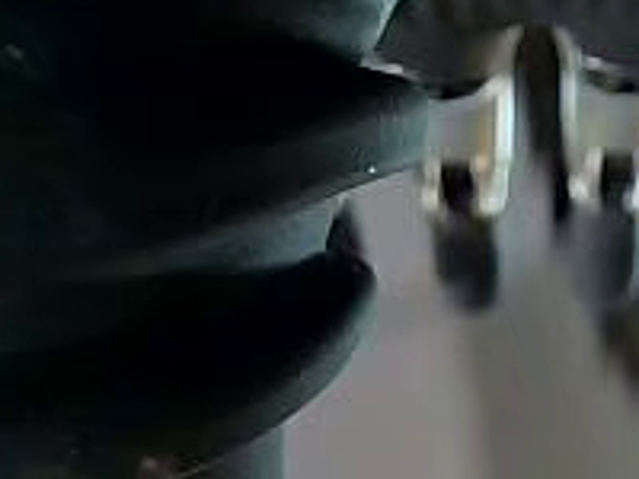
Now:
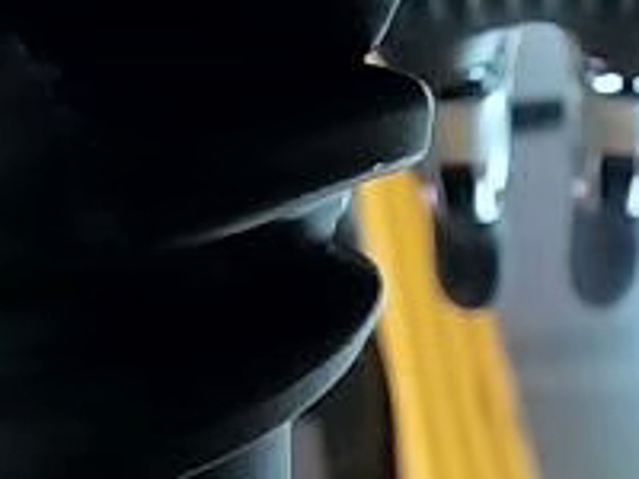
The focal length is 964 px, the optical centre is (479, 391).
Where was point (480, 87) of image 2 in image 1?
on the gripper
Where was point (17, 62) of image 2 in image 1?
on the gripper
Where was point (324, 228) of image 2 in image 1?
on the gripper
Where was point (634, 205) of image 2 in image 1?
on the gripper
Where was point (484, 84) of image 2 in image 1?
on the gripper
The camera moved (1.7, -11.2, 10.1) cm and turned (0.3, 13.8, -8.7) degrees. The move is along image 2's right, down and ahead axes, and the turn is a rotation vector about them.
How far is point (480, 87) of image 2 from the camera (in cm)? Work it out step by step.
Same point in image 1: it moves with the camera, so can't triangulate
Depth ≈ 14.6 cm
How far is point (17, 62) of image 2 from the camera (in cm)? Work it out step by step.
Same point in image 1: it moves with the camera, so can't triangulate
Depth ≈ 4.9 cm
